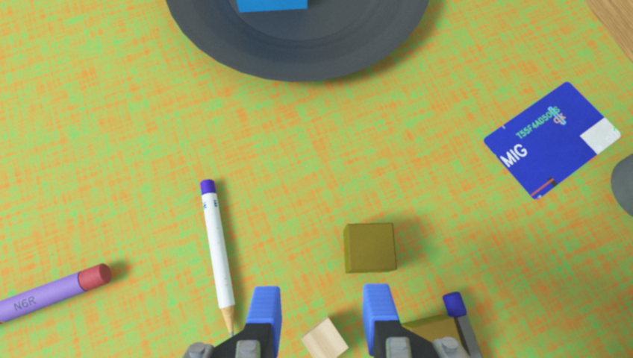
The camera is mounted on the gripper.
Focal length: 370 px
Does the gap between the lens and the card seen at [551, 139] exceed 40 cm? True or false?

false

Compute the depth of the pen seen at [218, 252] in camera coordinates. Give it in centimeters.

The depth is 22.4 cm.

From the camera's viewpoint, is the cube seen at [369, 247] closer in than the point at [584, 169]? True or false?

true

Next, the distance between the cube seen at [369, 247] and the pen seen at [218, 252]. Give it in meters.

Around 0.092 m.

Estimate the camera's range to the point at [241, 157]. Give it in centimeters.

Maybe 25.2 cm.

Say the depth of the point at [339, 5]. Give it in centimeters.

Maybe 28.6 cm.

